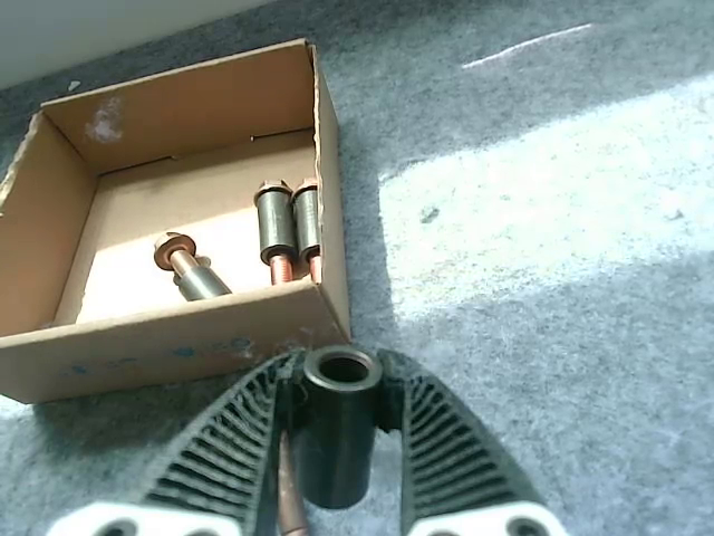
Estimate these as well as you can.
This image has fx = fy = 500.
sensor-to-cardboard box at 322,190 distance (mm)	206
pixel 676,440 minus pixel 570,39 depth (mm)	-128
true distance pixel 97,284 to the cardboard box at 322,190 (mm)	141
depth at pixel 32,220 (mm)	254
